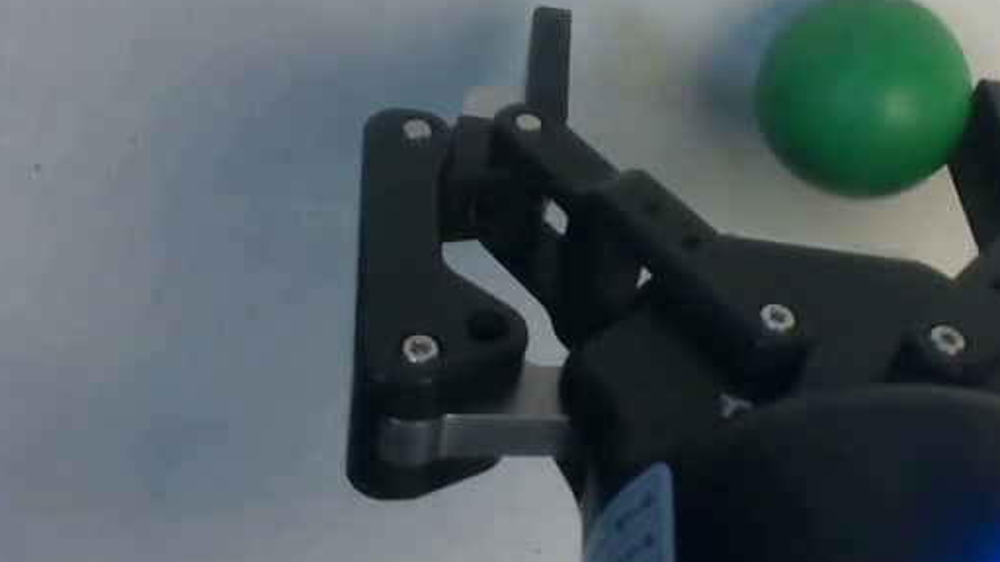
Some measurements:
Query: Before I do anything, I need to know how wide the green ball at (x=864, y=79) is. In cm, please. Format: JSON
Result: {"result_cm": 4.1}
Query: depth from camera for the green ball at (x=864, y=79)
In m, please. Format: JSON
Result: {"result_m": 0.230}
